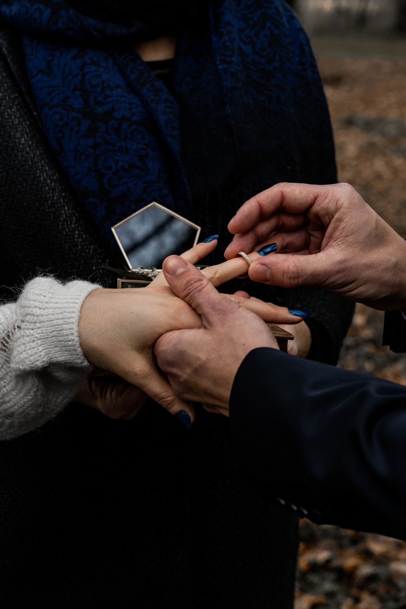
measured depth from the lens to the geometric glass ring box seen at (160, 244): 59.1 cm
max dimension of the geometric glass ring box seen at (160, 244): 16.0 cm
